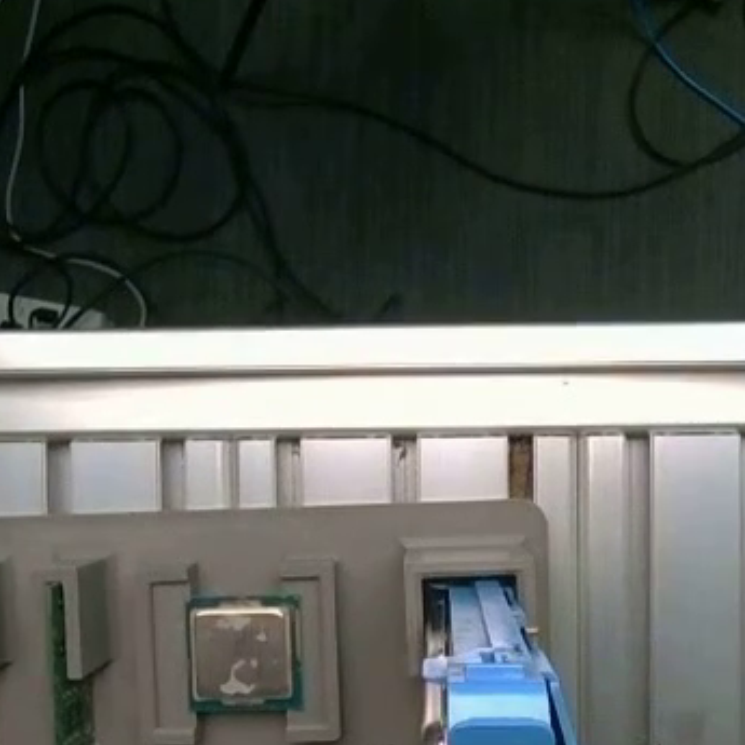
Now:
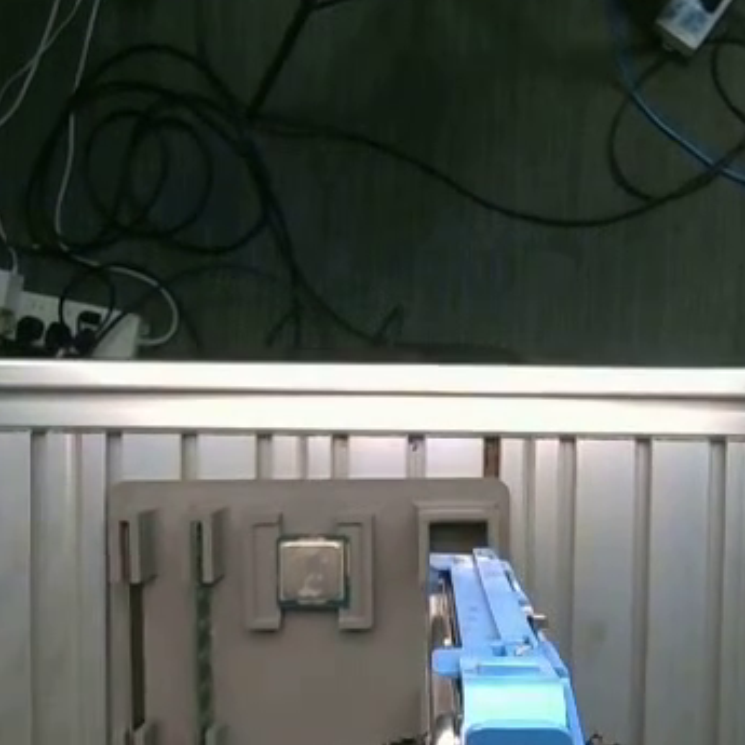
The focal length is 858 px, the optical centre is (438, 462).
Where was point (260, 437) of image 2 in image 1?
[166, 444]
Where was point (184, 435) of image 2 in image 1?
[52, 444]
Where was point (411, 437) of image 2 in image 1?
[396, 438]
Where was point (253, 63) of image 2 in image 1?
[224, 24]
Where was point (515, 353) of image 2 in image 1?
hidden
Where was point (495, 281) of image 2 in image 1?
[504, 263]
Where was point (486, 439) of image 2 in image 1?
[510, 438]
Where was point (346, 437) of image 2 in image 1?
[297, 441]
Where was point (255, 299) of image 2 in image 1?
[233, 290]
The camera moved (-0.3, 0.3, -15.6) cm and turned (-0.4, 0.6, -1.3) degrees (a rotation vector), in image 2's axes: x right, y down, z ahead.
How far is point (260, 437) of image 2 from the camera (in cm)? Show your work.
Same point in image 1: (166, 444)
Lens distortion: small
With the camera's turn undone = (166, 444) rotated by (0.4, -0.6, 1.3) degrees = (157, 432)
Disparity in x = 157 - 260 = -103 px
Pixels from centre = 157 - 438 = -281 px
Depth = (focal length × move right - pixels from centre × move ahead) / disparity = (858 × (-0.3) - (-281) × (-15.6)) / (-103) = (-257.4 - 4383.6) / (-103) = -4641 / (-103) = 45.1 cm
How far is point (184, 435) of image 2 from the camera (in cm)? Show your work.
Same point in image 1: (52, 444)
Lens distortion: small
With the camera's turn undone = (52, 444) rotated by (0.4, -0.6, 1.3) degrees = (42, 429)
Disparity in x = 42 - 184 = -142 px
Pixels from centre = 42 - 438 = -396 px
Depth = (focal length × move right - pixels from centre × move ahead) / disparity = (858 × (-0.3) - (-396) × (-15.6)) / (-142) = (-257.4 - 6177.6) / (-142) = -6435 / (-142) = 45.3 cm
